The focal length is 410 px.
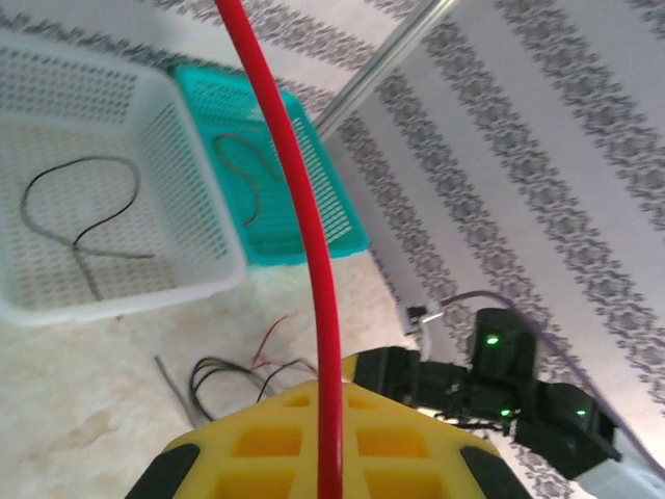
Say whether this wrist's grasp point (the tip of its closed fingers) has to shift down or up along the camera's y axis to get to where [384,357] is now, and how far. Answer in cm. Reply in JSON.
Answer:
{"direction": "down", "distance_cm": 8.2}

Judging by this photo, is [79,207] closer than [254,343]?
Yes

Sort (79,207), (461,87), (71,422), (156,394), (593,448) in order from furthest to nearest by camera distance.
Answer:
(461,87)
(79,207)
(156,394)
(71,422)
(593,448)

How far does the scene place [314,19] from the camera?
2.280ft

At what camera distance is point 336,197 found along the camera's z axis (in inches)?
29.05

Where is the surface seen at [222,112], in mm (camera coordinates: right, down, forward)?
(-185, -253, 736)

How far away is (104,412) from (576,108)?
79.1 cm

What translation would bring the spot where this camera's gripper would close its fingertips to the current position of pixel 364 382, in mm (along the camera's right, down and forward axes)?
(42, 108, 356)

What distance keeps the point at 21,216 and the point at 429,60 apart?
28.96 inches

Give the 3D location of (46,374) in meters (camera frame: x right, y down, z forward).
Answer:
(-0.288, 0.125, 0.417)

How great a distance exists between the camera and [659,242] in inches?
24.03

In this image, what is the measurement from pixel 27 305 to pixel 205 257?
0.651ft

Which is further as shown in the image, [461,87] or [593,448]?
[461,87]

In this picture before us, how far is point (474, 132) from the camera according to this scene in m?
0.77

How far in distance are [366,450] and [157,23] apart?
0.66 meters

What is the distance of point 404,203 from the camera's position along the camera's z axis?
0.89 m

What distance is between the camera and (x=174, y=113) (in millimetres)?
575

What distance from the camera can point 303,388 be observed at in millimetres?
86

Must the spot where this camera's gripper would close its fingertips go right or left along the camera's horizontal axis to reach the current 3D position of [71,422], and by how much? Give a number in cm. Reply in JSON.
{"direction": "left", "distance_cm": 25.9}

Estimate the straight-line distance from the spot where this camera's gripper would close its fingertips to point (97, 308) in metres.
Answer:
0.35

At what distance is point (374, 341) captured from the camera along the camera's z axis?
2.480 feet

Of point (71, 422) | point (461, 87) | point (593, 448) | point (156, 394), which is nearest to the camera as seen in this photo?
point (593, 448)

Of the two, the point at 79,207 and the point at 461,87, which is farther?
the point at 461,87

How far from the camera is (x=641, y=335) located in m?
0.64

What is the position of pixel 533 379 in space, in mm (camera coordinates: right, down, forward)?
(207, 126, 404)

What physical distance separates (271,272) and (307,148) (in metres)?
0.26

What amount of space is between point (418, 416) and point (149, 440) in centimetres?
46.4
